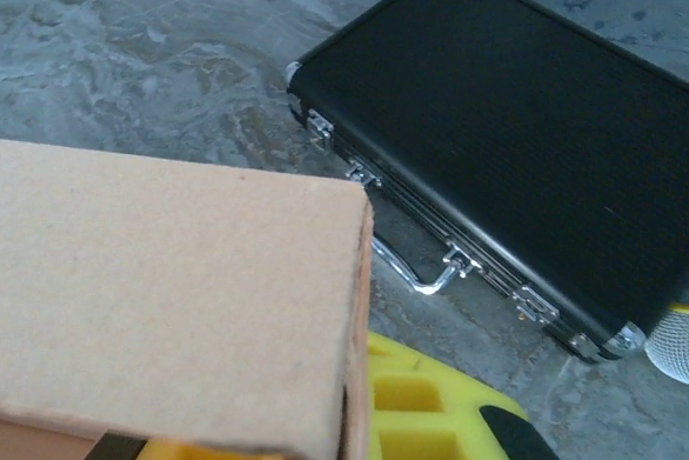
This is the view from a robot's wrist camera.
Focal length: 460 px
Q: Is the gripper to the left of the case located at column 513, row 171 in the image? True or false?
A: true
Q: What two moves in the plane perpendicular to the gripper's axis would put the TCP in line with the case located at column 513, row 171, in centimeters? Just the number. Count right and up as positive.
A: [13.1, -5.0]
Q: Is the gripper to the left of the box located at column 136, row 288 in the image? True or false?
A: false
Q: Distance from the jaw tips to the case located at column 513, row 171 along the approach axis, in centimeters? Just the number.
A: 20.8
